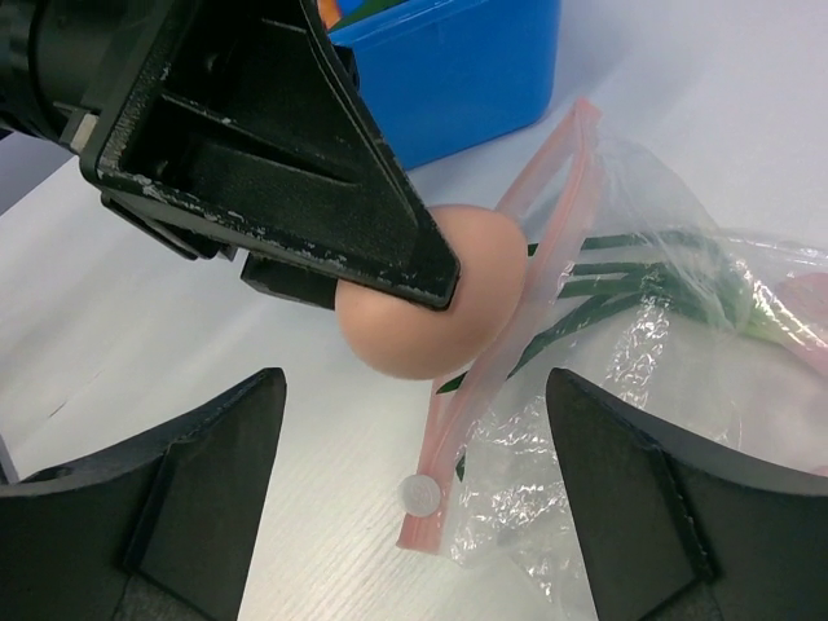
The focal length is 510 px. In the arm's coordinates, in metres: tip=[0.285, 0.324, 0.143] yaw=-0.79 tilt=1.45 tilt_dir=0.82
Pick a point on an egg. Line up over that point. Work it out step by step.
Egg: at (404, 339)
Going straight down, the gripper lands at: (413, 382)
Offset right in the image ≈ 0.005 m
Offset up in the image ≈ 0.001 m
Image right, in the arm's axes = (cos(yaw), sin(yaw)) = (cos(-0.79), sin(-0.79)) = (0.704, -0.710)
Image up, in the arm's axes = (-sin(yaw), cos(yaw)) = (0.710, 0.704)
Move = offset right * image right + offset up * image up = 0.005 * (0.704, -0.710) + 0.001 * (0.710, 0.704) = (0.004, -0.003) m
New position = tip + move = (0.285, 0.324) + (0.004, -0.003) = (0.289, 0.321) m
Length of the move = sqrt(0.004^2 + (-0.003)^2) = 0.005 m
Lined up to begin with (within 0.02 m)? 0.005 < 0.02, so yes
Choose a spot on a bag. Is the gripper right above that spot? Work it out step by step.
Bag: at (694, 320)
Going straight down, the gripper lands at: (413, 382)
Offset right in the image ≈ 0.116 m
Offset up in the image ≈ 0.077 m
Image right, in the arm's axes = (cos(yaw), sin(yaw)) = (cos(-0.79), sin(-0.79)) = (0.704, -0.710)
Image up, in the arm's axes = (-sin(yaw), cos(yaw)) = (0.710, 0.704)
Move = offset right * image right + offset up * image up = 0.116 * (0.704, -0.710) + 0.077 * (0.710, 0.704) = (0.136, -0.028) m
New position = tip + move = (0.285, 0.324) + (0.136, -0.028) = (0.421, 0.296) m
Length of the move = sqrt(0.136^2 + (-0.028)^2) = 0.139 m
Lined up (within 0.02 m)? 0.139 >= 0.02, so no
